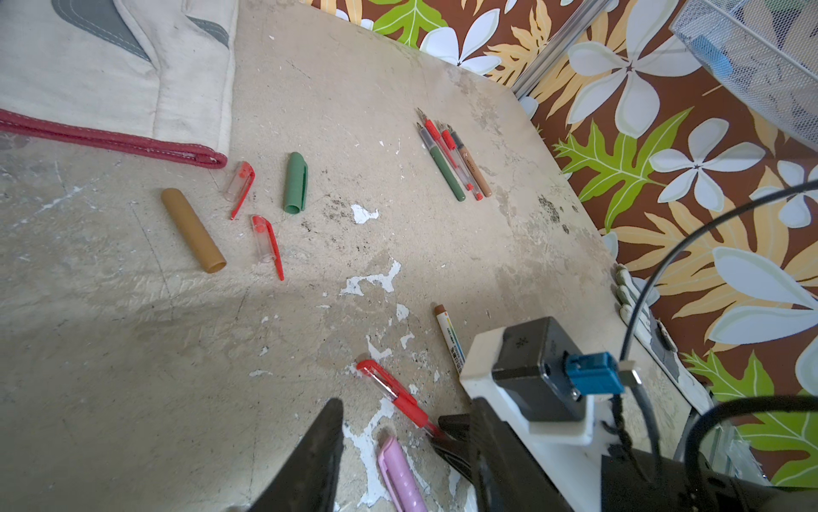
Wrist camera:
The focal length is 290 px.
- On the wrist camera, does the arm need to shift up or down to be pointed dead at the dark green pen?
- up
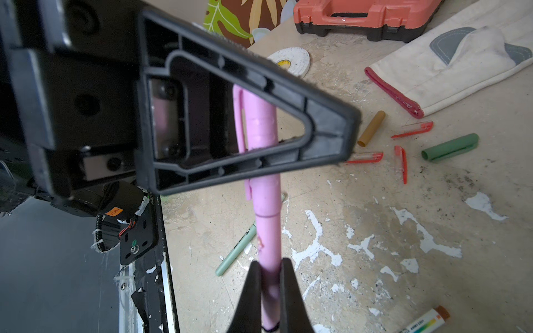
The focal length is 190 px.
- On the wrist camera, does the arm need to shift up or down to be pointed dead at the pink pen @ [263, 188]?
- up
